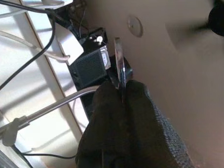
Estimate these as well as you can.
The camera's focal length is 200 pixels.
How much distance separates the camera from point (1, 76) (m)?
It's roughly 0.452 m from the lens.

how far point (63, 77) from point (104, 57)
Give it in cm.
22.6 cm

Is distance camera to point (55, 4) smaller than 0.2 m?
Nope

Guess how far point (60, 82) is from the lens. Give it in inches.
20.4 in, roughly.

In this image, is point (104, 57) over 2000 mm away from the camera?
Nope

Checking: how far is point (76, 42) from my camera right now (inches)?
Roughly 18.0 in.

